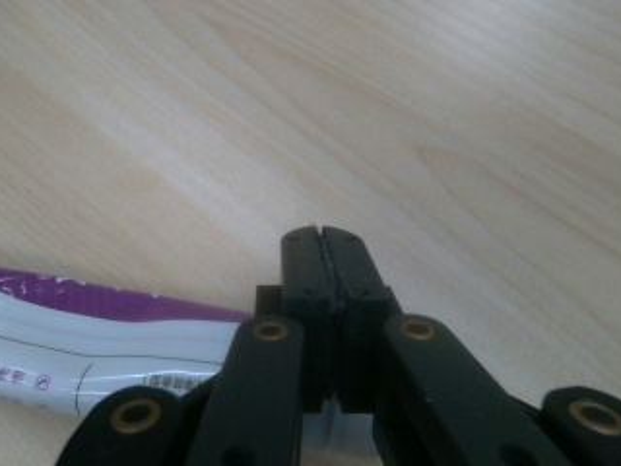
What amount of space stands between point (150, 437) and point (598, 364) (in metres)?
0.134

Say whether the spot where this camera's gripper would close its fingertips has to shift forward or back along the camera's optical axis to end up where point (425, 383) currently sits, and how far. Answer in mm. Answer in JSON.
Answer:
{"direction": "back", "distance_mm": 54}

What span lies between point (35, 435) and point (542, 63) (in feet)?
0.684

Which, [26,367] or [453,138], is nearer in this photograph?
[26,367]

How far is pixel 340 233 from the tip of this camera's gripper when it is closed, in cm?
1.2

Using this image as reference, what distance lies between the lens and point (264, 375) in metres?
0.060

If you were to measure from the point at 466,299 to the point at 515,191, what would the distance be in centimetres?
4.3

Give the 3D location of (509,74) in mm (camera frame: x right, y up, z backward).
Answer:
(75, 60, -165)

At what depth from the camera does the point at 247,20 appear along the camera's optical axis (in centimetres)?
17.0

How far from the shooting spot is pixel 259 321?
0.074 metres

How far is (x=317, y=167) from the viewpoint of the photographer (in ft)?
0.489

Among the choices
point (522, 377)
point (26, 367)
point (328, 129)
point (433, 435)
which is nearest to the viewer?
point (433, 435)

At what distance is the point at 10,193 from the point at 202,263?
2.96 inches

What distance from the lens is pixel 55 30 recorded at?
6.50 inches

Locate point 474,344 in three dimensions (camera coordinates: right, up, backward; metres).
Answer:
(0.049, -0.034, -0.132)

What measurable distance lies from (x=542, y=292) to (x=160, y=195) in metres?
0.129

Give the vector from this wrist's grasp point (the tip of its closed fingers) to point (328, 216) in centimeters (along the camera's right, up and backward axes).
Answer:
(0.6, 1.2, -3.1)

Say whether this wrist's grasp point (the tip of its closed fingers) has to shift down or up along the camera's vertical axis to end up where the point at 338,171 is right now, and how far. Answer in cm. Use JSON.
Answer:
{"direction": "up", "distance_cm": 2.8}

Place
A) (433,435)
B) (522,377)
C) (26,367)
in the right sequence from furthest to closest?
1. (522,377)
2. (26,367)
3. (433,435)

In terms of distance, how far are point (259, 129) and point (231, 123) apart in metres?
0.010

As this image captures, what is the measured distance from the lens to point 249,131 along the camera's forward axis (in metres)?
0.153

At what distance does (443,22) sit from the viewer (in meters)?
0.173

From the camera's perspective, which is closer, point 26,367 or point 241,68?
point 26,367

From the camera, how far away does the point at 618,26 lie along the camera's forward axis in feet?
0.574

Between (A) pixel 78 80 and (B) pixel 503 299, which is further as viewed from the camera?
(A) pixel 78 80

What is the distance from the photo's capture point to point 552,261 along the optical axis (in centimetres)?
14.2

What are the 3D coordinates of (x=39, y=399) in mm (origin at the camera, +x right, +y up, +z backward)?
(-59, -36, -87)
